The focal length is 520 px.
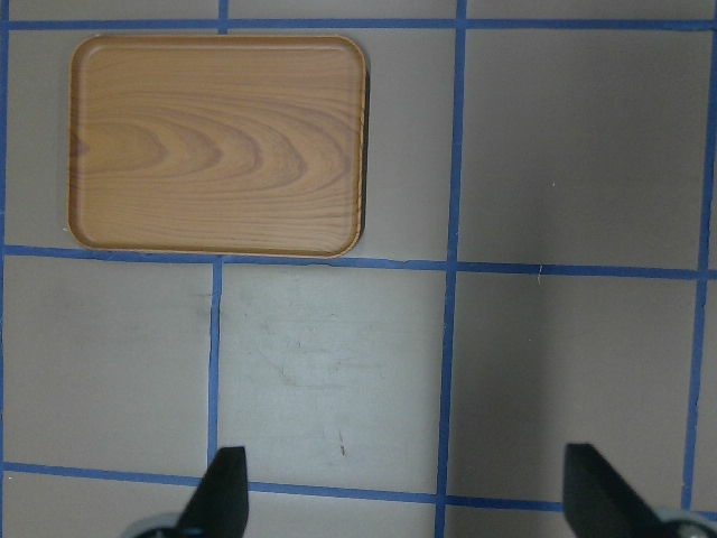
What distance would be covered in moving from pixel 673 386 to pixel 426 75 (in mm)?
392

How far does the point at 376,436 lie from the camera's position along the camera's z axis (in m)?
0.533

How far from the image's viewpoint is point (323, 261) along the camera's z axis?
0.530 m

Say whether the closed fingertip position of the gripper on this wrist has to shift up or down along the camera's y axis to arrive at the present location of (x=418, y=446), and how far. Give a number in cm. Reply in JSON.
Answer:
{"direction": "down", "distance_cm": 12.4}

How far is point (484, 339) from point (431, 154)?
193mm

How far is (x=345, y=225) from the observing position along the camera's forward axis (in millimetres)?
525

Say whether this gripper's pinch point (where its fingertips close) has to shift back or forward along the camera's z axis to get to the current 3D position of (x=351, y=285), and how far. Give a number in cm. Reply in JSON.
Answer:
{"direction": "forward", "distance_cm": 36.9}

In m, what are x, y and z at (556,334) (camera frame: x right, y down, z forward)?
(0.192, 0.066, 0.515)

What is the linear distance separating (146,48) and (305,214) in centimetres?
23.9

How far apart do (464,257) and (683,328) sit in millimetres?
224

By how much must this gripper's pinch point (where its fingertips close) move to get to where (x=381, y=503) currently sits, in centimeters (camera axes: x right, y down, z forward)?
(0.7, 18.5, 37.5)

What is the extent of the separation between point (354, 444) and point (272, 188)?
276mm

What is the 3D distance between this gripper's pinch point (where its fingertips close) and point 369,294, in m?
0.369

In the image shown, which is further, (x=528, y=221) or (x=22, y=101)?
(x=22, y=101)

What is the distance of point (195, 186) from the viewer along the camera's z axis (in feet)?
1.762

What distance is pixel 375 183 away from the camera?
52.4 centimetres

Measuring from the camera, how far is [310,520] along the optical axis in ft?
1.778

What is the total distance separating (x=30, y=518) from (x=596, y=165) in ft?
2.318

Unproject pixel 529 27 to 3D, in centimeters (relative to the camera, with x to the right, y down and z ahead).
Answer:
(16.2, -23.6, 50.7)

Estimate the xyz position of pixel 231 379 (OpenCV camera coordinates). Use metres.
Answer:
(-0.139, 0.117, 0.543)

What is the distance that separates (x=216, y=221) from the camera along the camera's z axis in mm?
537

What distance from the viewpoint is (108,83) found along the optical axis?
21.24 inches

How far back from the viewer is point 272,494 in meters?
0.544

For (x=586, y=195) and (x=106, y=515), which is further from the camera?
(x=106, y=515)
